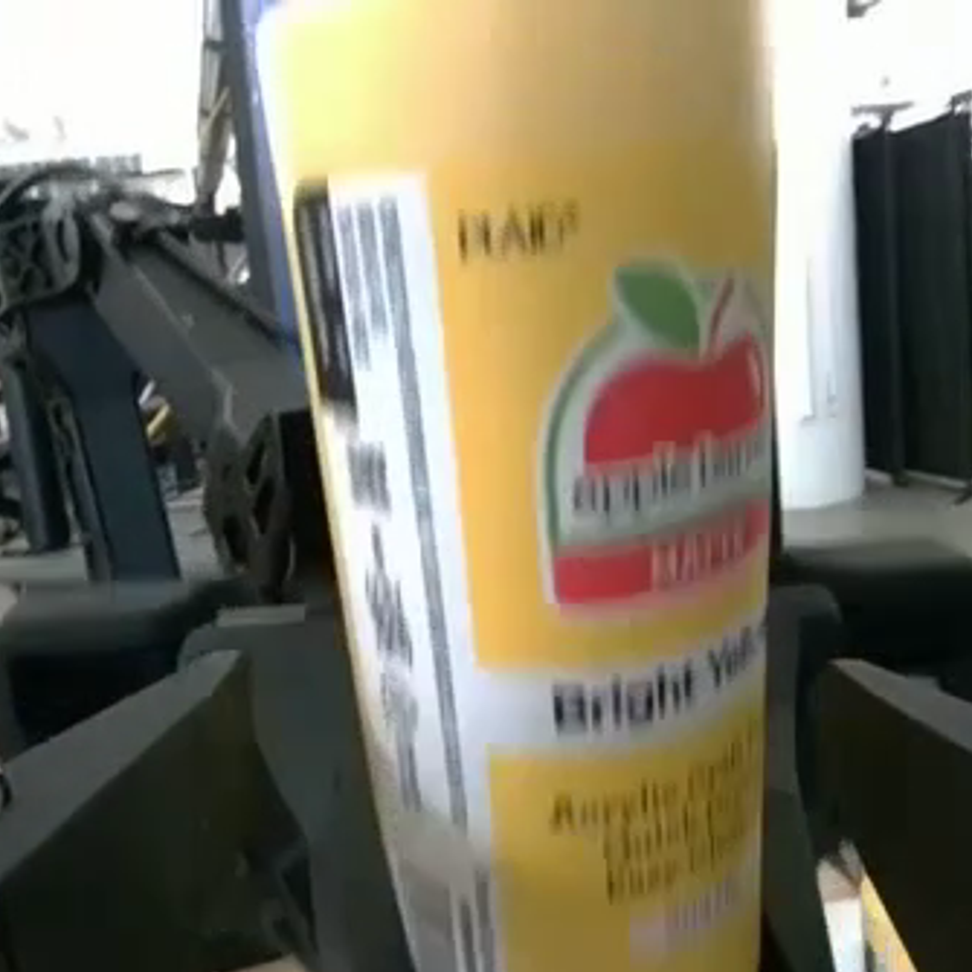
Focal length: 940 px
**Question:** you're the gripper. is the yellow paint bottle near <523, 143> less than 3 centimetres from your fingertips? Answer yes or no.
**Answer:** No.

